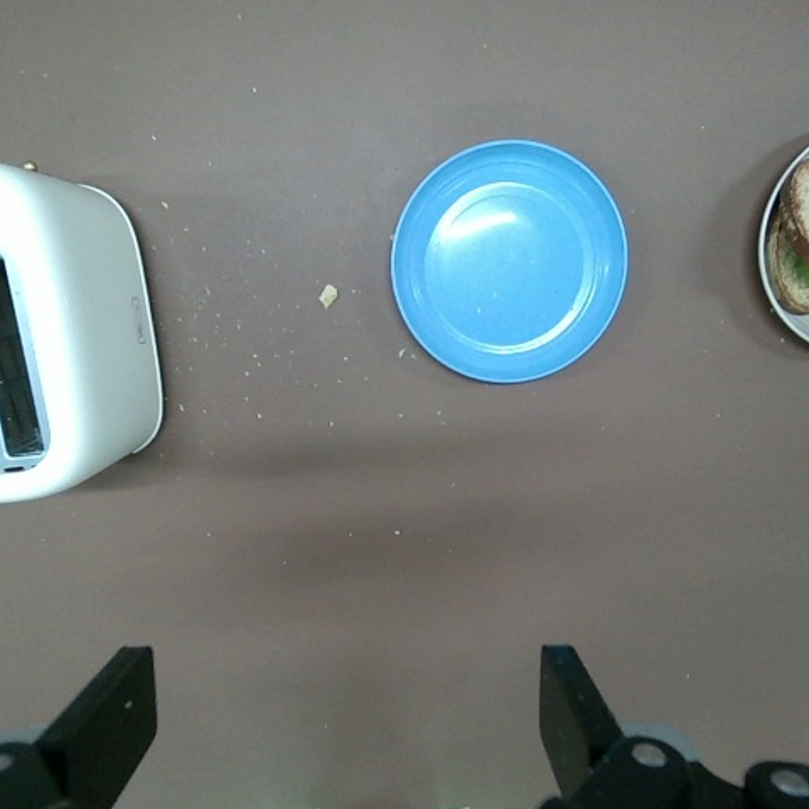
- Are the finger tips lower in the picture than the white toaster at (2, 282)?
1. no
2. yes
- 2
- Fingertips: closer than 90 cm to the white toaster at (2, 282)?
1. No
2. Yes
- 2
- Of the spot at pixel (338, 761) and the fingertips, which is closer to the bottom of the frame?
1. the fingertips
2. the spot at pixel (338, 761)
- 2
